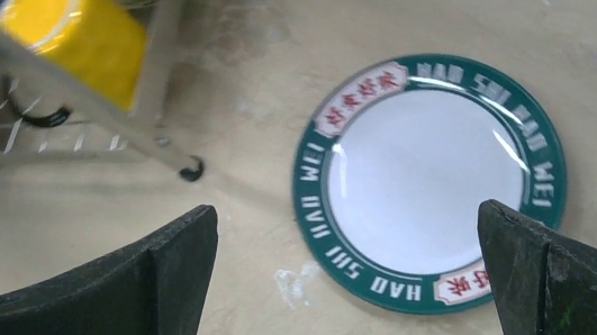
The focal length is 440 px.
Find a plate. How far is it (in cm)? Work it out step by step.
Pixel: (425, 136)
Opposite edges: (333, 278), (516, 83)
Span in pixels = √((516 - 333)² + (278 - 83)²) = 267 px
Actual span ≈ 19.8 cm
Depth = focal length × actual span / span in pixels = 440 × 19.8 / 267 = 32.6 cm
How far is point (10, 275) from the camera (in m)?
0.404
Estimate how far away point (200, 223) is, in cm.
13.4
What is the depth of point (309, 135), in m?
0.358
